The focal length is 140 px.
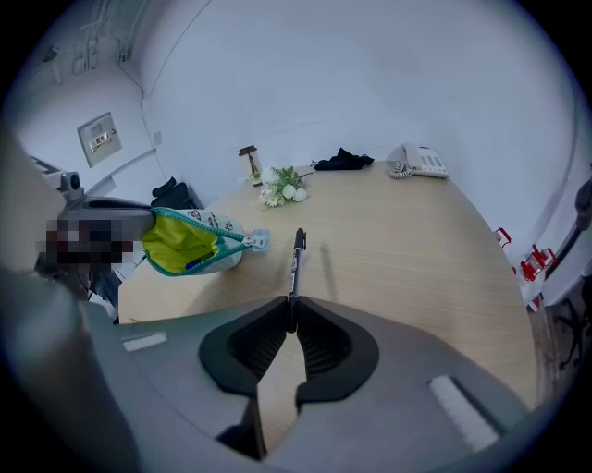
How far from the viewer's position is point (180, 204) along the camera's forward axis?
4.722 ft

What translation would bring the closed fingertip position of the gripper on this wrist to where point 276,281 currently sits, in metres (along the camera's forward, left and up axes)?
(0.108, 0.023, -0.027)

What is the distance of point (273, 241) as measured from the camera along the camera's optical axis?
0.29m

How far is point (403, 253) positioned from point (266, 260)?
23.7 centimetres

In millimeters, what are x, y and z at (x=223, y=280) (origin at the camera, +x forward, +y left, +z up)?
(239, 135, -93)

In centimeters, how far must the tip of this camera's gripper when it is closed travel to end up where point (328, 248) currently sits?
15.2

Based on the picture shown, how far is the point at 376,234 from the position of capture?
0.785 feet

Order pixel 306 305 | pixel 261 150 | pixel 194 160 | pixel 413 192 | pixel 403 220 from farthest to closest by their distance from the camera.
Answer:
pixel 194 160, pixel 261 150, pixel 413 192, pixel 403 220, pixel 306 305

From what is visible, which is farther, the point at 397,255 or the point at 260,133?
the point at 260,133

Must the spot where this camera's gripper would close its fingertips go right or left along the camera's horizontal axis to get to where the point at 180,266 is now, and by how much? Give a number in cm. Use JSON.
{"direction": "left", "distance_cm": 14.2}

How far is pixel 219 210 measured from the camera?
54.7cm

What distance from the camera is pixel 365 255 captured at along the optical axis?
0.21 metres

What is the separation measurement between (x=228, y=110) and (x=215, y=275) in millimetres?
1040

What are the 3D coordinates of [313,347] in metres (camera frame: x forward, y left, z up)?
(0.077, -0.012, -0.078)

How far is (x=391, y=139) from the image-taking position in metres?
0.48

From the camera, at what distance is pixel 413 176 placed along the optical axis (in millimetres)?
384

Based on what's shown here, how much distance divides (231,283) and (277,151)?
2.598ft

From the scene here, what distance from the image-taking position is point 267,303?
0.10m

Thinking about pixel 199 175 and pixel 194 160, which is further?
pixel 199 175

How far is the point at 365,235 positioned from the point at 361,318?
0.20 metres

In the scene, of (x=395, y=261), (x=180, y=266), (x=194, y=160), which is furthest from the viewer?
(x=194, y=160)

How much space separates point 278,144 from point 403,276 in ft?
2.79

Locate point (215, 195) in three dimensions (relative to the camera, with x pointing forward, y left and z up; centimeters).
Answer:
(137.5, 85.5, 38.5)

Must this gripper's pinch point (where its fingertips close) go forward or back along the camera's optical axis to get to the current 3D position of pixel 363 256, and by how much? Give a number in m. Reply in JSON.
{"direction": "forward", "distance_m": 0.104}

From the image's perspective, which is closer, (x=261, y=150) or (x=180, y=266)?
(x=180, y=266)

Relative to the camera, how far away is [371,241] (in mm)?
229

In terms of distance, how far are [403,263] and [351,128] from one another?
640mm
